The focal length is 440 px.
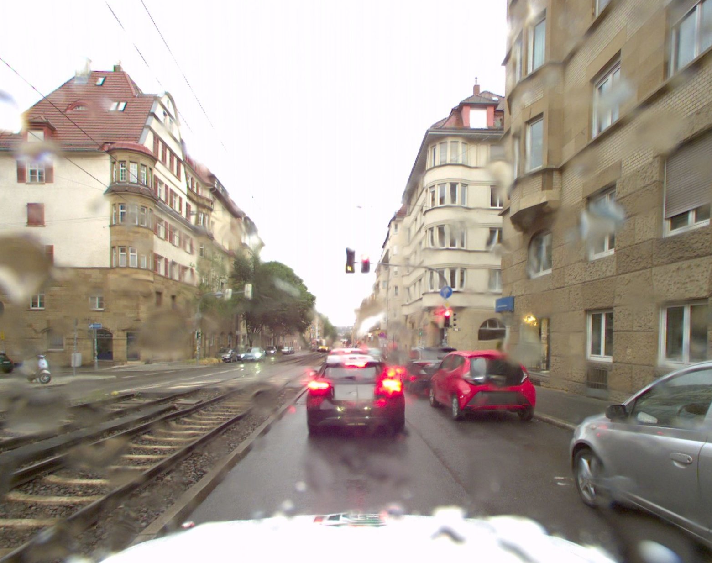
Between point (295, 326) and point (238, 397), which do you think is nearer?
point (238, 397)

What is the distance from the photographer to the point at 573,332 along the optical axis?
1341 cm

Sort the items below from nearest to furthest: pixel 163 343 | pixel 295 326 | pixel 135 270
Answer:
pixel 135 270 → pixel 163 343 → pixel 295 326

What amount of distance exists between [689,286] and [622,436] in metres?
6.99

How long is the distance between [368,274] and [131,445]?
53.0 feet

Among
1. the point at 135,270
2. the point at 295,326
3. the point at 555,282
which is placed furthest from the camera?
the point at 295,326

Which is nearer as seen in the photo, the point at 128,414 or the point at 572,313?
the point at 128,414

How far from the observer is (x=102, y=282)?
34.4 meters

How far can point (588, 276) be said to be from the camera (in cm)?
1276

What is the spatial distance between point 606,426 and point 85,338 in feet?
124

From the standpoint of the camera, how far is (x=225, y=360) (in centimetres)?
4315

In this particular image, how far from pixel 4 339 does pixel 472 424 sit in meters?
36.2

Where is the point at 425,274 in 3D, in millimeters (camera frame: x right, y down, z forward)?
(5576, -391, 36586)

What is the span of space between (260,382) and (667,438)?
1658cm

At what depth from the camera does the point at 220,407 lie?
463 inches

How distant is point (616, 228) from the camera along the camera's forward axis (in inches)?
456

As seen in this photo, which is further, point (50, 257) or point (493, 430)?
point (50, 257)

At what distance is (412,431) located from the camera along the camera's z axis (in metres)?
7.66

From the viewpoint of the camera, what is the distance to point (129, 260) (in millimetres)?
34300

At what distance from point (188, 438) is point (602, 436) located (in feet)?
21.9

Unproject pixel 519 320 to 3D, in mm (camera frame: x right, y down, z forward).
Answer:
(6390, 1554, 17516)

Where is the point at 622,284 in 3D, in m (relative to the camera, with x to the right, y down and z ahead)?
(6.52, 0.11, 11.17)

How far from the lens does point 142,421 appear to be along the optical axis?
9.23 metres
